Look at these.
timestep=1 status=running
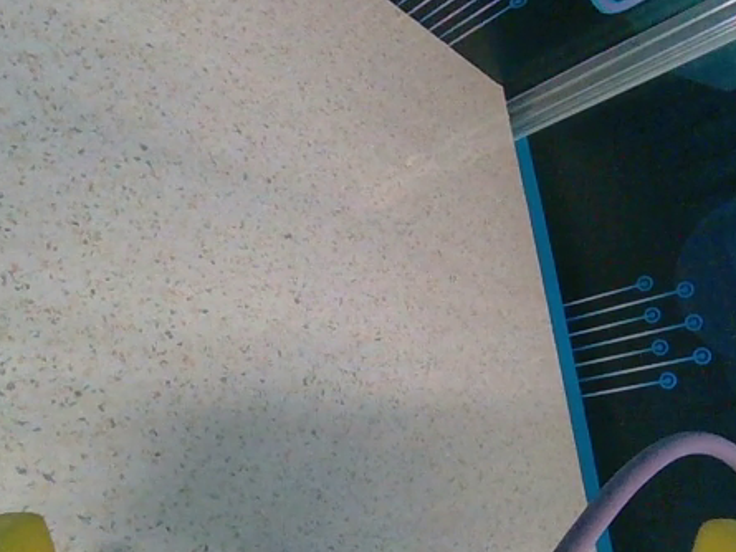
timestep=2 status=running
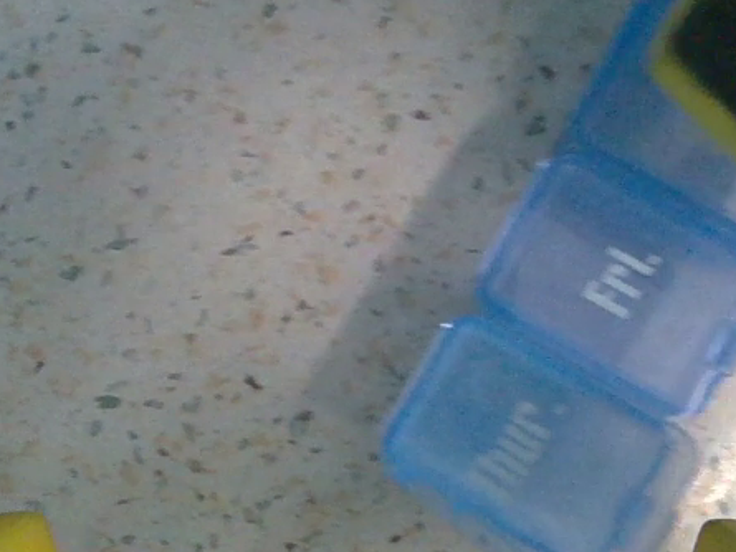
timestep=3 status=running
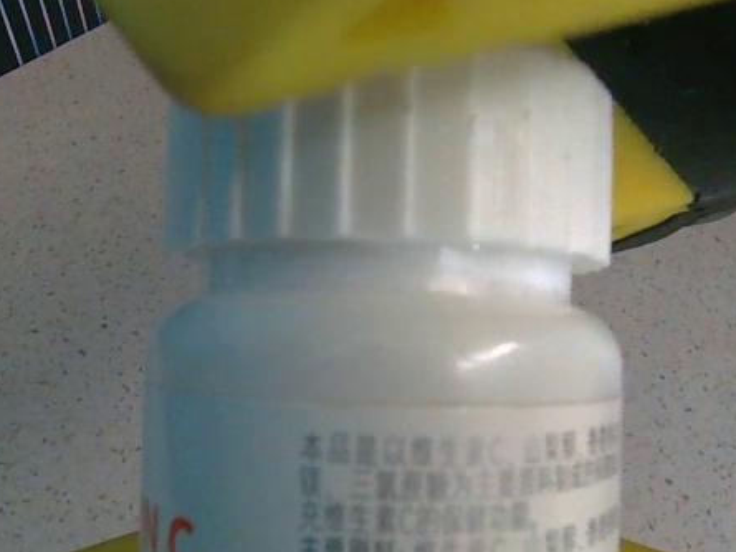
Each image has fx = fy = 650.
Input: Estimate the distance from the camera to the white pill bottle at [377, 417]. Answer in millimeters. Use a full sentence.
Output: From where the picture was taken, the white pill bottle at [377, 417] is about 48 mm away.
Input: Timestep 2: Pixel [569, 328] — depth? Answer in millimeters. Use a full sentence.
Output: Pixel [569, 328] has a depth from the camera of 117 mm.
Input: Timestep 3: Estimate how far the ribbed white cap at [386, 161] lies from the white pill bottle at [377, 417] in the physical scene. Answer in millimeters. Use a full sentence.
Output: Taking depth into account, the white pill bottle at [377, 417] and the ribbed white cap at [386, 161] are 21 mm apart.
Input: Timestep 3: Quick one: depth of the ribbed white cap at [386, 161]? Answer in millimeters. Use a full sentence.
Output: The ribbed white cap at [386, 161] is at a depth of 53 mm.
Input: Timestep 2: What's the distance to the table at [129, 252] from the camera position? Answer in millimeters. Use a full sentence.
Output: In camera coordinates, the table at [129, 252] has a depth of 126 mm.
